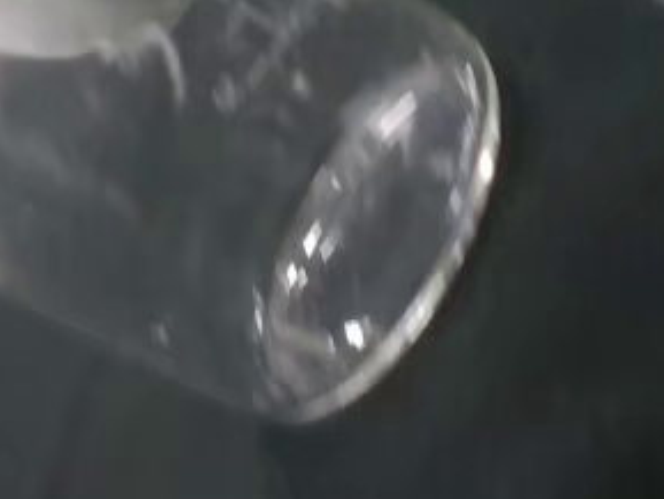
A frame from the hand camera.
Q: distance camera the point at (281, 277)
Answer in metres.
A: 0.188 m
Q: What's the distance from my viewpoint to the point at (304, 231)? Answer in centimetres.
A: 18.9 cm
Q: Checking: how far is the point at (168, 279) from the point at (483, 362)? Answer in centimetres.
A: 4.4 cm
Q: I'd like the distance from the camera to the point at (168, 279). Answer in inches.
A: 7.3 in
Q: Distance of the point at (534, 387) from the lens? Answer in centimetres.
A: 15.7 cm
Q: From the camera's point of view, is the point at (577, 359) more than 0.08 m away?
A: Yes
